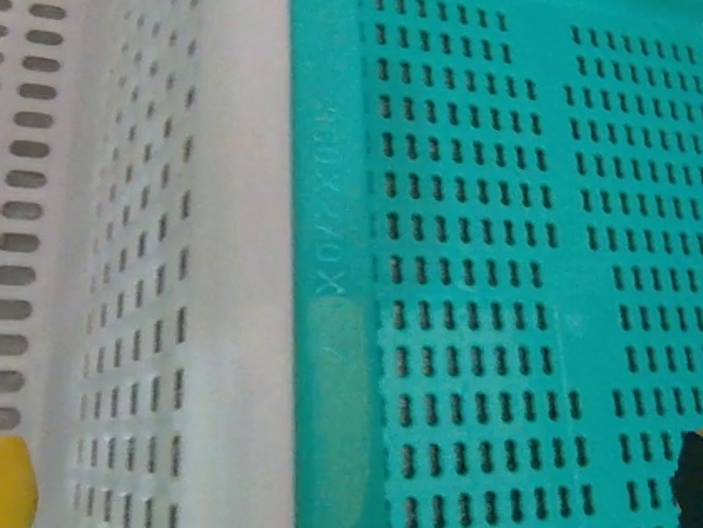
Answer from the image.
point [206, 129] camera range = 10.2 centimetres
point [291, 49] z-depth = 11.0 centimetres
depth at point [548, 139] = 25.3 centimetres
